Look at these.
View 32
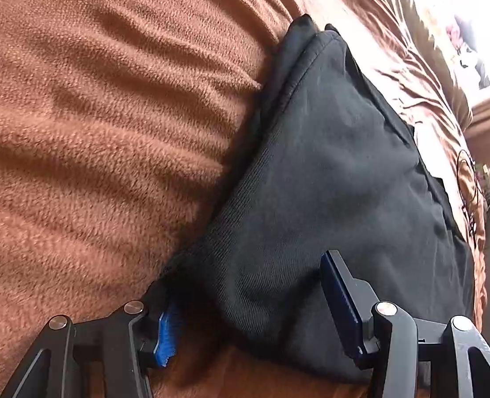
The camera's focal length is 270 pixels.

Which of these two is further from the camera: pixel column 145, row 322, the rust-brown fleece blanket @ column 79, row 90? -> rust-brown fleece blanket @ column 79, row 90
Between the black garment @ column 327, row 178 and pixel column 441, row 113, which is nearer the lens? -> black garment @ column 327, row 178
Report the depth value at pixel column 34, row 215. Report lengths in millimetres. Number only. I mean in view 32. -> 73
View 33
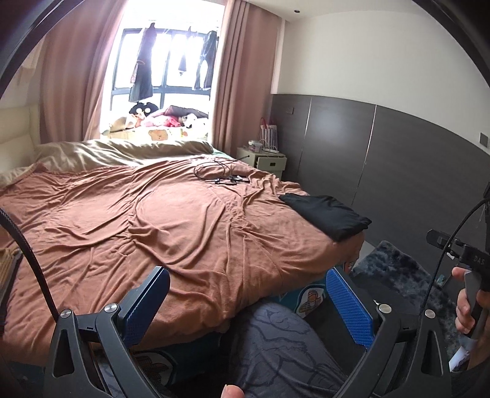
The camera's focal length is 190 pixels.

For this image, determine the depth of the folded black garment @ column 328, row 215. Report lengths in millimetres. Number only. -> 687
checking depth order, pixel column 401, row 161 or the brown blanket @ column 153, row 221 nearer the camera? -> brown blanket @ column 153, row 221
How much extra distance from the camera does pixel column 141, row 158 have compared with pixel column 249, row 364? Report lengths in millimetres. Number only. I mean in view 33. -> 916
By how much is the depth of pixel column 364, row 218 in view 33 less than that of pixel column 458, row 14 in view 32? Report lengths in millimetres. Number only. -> 319
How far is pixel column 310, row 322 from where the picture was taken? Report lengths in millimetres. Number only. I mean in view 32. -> 116
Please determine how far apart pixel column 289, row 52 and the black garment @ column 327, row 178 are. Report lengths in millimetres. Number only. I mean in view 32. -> 100
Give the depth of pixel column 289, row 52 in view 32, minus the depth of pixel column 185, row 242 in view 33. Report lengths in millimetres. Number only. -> -311
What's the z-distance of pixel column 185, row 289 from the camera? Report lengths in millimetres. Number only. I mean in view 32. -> 93
